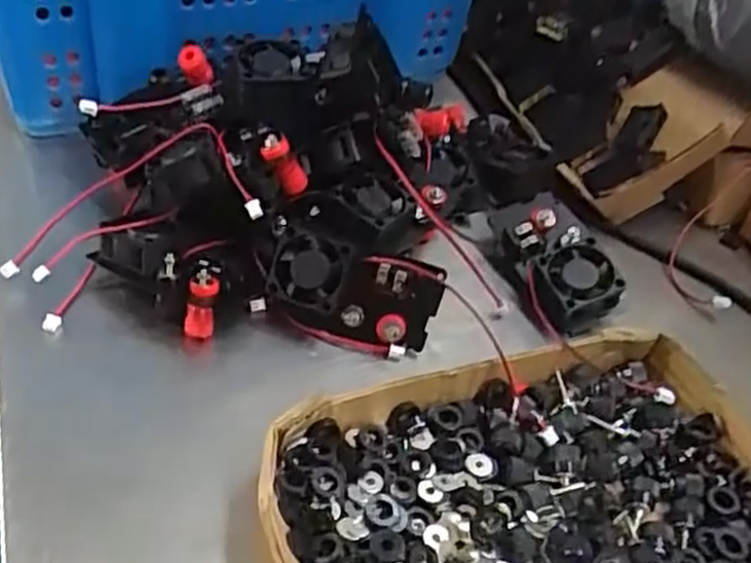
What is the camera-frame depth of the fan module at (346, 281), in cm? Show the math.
Opposite edges: (270, 262), (435, 315)
True span parallel to the image plane ≈ 9.5 cm
Apparent span = √((435 − 270)² + (315 − 262)²) = 173 px
Focal length ≈ 760 px
Distance = focal length × true span ÷ apparent span = 760 × 9.5 ÷ 173 = 41.7 cm
